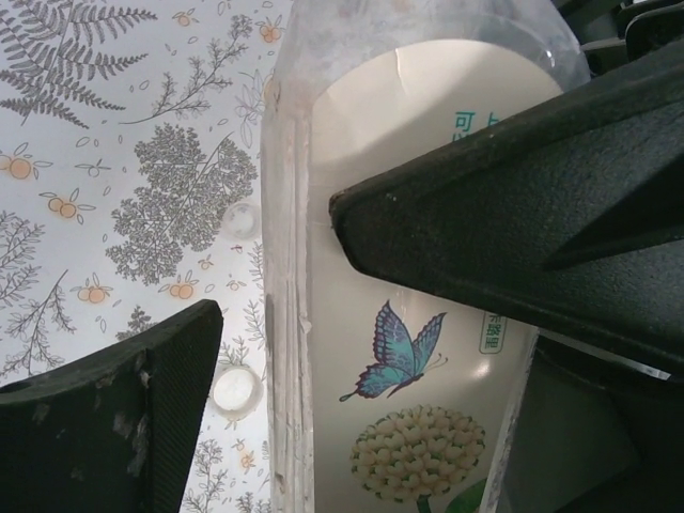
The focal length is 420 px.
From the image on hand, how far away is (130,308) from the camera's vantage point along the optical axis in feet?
0.997

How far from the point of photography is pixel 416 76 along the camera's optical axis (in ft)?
0.204

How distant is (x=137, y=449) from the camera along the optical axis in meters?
0.093

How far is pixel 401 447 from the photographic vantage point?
0.282ft

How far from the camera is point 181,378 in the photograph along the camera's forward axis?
0.117 m

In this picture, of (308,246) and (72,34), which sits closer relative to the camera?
(308,246)

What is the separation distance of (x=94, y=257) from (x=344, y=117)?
28.7 centimetres

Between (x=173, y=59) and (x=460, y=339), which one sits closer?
(x=460, y=339)

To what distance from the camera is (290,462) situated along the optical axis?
93 mm

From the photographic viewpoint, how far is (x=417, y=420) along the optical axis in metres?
0.084

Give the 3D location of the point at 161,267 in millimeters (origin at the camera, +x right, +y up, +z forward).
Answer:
(-132, -8, 312)

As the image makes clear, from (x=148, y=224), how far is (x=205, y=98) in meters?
0.106

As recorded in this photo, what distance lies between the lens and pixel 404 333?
3.05 inches

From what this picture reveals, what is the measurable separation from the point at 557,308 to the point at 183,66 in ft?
1.070

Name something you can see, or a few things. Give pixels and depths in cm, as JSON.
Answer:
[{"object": "white bottle cap", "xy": [236, 387], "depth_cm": 34.1}, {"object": "butterfly-and-flower label", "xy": [406, 353], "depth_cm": 7.9}]

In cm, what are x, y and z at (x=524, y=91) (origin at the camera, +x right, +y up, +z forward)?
(2.9, 2.6, 6.5)

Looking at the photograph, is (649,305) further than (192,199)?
No

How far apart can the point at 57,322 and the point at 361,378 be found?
0.932ft
